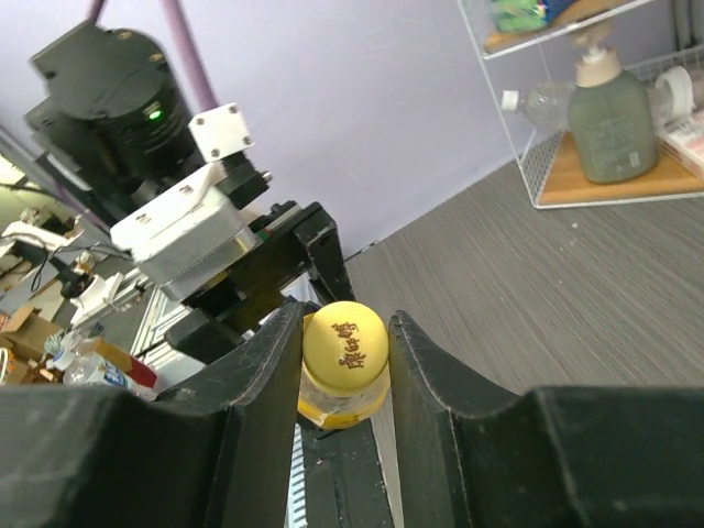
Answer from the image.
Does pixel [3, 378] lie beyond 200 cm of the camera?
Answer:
yes
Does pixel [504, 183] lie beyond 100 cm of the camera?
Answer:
no
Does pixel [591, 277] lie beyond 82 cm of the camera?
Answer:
no
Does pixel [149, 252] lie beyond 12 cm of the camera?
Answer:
yes
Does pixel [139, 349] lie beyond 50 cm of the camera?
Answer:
yes
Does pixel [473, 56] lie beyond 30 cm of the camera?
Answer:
yes
